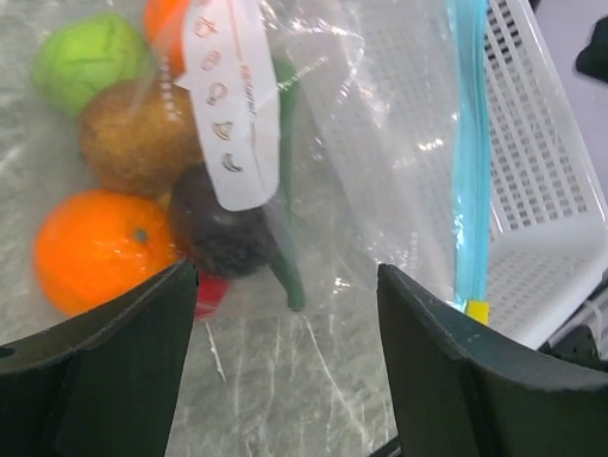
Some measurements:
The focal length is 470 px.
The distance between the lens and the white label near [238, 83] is 0.208 m.
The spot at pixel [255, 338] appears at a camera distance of 0.343 m.
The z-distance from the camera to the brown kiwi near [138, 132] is 0.220 m.
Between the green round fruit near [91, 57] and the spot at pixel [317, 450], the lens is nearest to the green round fruit near [91, 57].
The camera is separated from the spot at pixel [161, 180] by 0.236 m.
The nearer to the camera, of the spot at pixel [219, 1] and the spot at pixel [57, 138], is the spot at pixel [219, 1].
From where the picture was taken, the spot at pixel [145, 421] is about 0.106 m away.
